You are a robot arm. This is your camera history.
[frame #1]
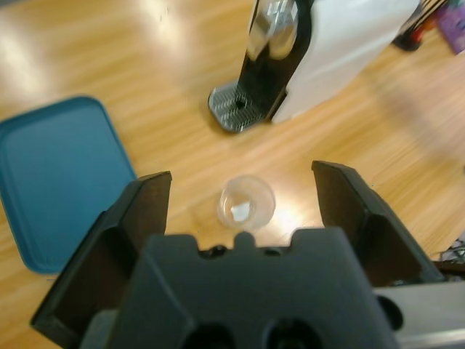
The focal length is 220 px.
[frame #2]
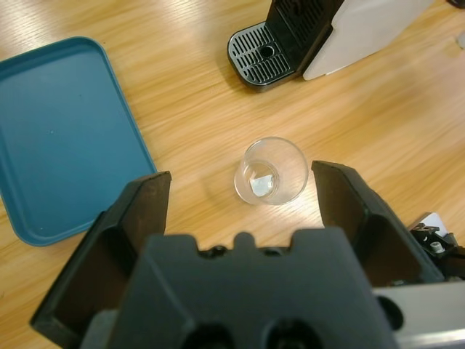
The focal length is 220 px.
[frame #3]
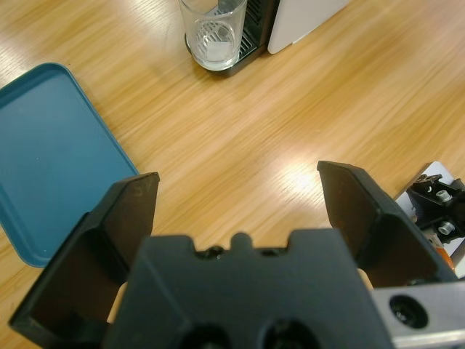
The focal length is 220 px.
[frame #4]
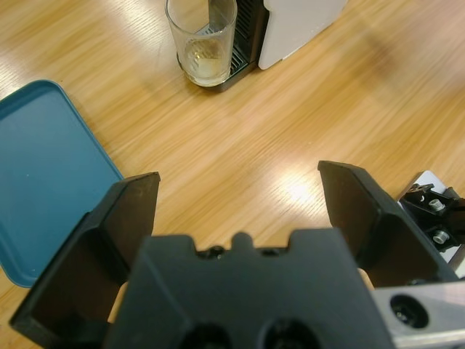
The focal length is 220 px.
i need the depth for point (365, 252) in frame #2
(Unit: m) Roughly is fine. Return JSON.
{"answer_m": 0.08}
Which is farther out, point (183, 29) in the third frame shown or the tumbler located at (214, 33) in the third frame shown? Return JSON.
{"answer": "point (183, 29) in the third frame shown"}
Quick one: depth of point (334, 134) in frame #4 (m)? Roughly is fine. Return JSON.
{"answer_m": 0.32}
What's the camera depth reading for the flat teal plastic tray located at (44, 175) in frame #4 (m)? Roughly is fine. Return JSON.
{"answer_m": 0.27}
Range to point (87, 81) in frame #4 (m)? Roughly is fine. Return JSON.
{"answer_m": 0.30}
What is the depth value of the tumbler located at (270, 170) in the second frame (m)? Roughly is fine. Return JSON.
{"answer_m": 0.31}
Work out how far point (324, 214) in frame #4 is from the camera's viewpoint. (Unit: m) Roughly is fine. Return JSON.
{"answer_m": 0.30}
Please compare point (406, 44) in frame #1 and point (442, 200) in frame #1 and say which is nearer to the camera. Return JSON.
{"answer": "point (442, 200) in frame #1"}
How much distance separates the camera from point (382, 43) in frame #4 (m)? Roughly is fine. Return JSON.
{"answer_m": 0.36}
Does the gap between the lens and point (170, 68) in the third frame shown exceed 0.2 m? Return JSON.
{"answer": true}
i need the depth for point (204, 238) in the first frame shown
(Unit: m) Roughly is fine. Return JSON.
{"answer_m": 0.33}
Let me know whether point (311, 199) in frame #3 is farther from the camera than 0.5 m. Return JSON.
{"answer": false}
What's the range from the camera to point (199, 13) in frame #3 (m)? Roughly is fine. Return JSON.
{"answer_m": 0.20}
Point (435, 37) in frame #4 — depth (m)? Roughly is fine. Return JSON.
{"answer_m": 0.38}
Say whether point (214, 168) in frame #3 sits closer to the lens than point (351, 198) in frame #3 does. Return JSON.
{"answer": false}
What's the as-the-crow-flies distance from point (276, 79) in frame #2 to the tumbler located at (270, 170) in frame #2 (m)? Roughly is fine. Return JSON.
{"answer_m": 0.13}
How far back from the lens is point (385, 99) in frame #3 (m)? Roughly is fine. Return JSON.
{"answer_m": 0.33}
